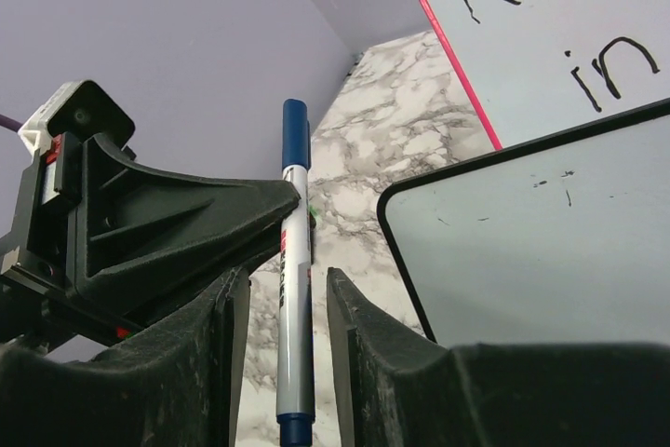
Q: Suppose the small rectangular black-framed whiteboard near [538, 233] gets nudged to the right in the picture; would it end up more centred?
A: no B: yes
A: A
Q: Suppose another picture is butted against this photo's left edge. Is the small rectangular black-framed whiteboard near [538, 233] nearer that shared border than the opposite edge?
A: yes B: no
A: B
